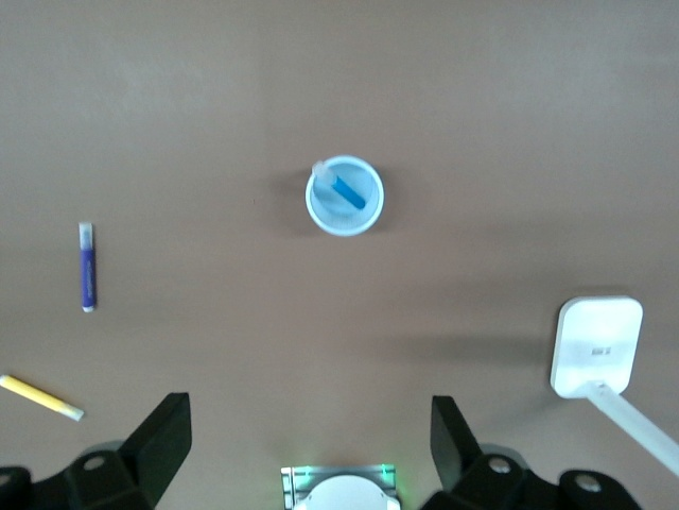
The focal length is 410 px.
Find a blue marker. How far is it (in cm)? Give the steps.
Pixel: (86, 227)
Endpoints: (85, 223), (89, 311)
Apparent span = √((89 − 85)² + (311 − 223)²) = 88 px
Real span ≈ 13.3 cm
Depth = focal length × real span / apparent span = 410 × 13.3 / 88 = 62.0 cm
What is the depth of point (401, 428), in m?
0.676
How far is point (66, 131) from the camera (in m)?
0.540
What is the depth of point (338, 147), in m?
0.548
